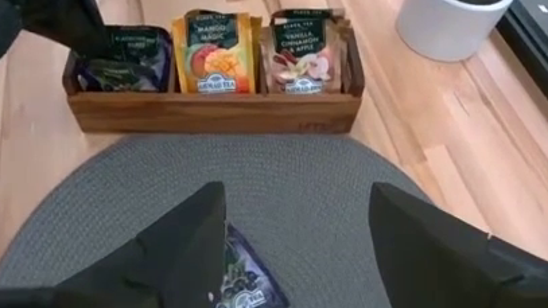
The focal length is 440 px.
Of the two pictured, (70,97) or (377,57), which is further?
(377,57)

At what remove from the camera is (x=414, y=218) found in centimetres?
8.5

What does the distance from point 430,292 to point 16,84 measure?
1.433 ft

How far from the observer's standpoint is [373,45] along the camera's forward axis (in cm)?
47.0

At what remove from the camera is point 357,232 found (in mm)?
362

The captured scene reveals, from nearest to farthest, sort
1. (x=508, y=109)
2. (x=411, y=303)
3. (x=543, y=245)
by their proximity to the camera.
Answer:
1. (x=411, y=303)
2. (x=543, y=245)
3. (x=508, y=109)

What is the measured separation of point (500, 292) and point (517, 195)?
381 mm

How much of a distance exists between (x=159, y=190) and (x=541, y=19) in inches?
76.07

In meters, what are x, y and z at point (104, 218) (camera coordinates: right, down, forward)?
(-0.136, 0.051, 0.349)

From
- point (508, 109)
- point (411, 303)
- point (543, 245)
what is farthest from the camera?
point (508, 109)

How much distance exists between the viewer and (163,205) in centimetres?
35.9

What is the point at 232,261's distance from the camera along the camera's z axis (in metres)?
0.333

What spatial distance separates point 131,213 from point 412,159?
0.251 metres

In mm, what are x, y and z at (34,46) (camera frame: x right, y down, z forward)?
(-245, -110, 429)

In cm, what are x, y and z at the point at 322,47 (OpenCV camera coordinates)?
(4.1, -9.0, 36.4)

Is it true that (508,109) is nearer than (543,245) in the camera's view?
No

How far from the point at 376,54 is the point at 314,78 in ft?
0.413

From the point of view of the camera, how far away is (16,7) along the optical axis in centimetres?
22.6

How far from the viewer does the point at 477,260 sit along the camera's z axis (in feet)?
0.224

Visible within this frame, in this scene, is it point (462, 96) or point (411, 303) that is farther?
point (462, 96)

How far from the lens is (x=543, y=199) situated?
394 mm

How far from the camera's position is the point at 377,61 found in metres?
0.459

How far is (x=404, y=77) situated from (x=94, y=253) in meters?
0.335
